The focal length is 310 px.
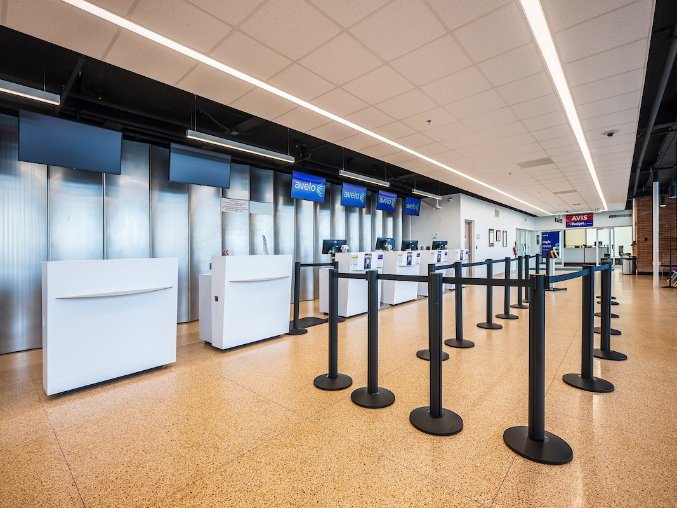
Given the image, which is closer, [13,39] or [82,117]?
[13,39]

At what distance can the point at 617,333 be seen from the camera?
4.51 m

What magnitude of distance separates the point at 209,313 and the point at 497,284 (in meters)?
3.60

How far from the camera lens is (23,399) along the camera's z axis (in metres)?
2.81

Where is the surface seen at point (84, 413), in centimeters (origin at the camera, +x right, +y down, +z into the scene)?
(-206, 130, 253)

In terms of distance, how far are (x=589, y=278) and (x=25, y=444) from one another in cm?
462

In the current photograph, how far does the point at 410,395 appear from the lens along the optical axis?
107 inches

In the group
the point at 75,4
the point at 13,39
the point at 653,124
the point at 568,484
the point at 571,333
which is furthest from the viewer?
the point at 653,124

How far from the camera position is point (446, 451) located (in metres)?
1.95

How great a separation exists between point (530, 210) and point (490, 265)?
14024 millimetres

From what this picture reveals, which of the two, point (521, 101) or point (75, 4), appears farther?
point (521, 101)

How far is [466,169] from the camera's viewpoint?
25.3 ft

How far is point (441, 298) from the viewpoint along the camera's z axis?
2.25 m

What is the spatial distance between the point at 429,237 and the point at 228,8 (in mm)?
10876

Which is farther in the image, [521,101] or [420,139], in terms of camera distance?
[420,139]

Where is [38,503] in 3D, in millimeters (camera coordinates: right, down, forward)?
(-1553, 1292, 1621)

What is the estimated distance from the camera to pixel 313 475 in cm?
175

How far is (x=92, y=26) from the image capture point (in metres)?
2.73

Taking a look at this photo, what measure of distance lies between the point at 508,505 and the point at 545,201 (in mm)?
14188

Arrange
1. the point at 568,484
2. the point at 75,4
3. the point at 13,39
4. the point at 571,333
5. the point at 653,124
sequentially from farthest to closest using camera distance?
the point at 653,124 > the point at 571,333 > the point at 13,39 > the point at 75,4 > the point at 568,484

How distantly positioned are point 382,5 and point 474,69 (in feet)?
4.73

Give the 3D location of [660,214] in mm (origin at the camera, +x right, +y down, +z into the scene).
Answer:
(13859, -1669, 13111)

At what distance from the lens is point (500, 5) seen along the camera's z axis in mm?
2514
